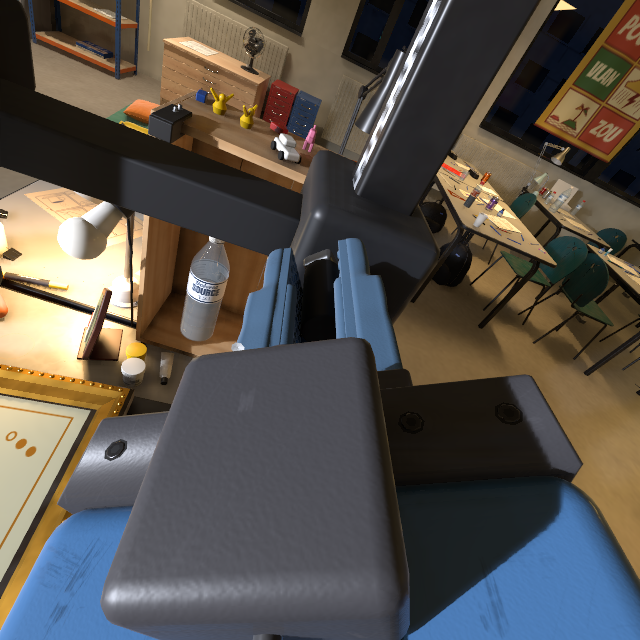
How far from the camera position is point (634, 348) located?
12.744 ft

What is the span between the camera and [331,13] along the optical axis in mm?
3980

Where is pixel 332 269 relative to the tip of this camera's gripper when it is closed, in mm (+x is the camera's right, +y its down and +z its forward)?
(5, 0, -4)

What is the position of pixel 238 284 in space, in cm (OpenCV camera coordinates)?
(-21.1, -9.2, 91.6)

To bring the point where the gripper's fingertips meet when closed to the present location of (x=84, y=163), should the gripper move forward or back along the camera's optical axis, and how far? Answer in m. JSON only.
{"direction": "forward", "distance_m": 0.025}

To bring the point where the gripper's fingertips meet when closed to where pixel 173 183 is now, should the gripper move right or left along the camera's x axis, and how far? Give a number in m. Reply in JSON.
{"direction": "left", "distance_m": 0.078}

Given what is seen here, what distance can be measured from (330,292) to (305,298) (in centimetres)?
1.0

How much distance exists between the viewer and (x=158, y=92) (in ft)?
13.812

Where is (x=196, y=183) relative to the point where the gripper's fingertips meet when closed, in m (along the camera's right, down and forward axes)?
(-0.066, -0.051, 0.033)

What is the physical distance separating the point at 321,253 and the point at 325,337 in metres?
0.044

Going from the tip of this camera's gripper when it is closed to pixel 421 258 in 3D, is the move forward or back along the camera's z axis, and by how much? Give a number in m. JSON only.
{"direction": "forward", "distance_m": 0.027}

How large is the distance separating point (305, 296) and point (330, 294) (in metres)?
0.011

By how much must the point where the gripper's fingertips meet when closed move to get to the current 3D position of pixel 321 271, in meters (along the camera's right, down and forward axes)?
(0.001, 0.001, -0.007)

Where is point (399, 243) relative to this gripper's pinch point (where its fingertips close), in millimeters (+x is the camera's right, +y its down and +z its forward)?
(40, -17, 23)

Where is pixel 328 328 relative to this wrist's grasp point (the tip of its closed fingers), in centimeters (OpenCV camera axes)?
(0.3, 2.5, -2.4)

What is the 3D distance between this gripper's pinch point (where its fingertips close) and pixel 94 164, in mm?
133

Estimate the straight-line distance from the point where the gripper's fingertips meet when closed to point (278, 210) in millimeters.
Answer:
65

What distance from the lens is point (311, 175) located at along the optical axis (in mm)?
215

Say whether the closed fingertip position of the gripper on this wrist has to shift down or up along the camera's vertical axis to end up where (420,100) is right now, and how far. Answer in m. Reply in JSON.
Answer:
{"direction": "up", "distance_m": 0.080}

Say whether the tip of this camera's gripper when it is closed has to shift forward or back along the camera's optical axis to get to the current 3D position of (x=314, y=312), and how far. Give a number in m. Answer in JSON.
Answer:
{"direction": "back", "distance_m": 0.027}
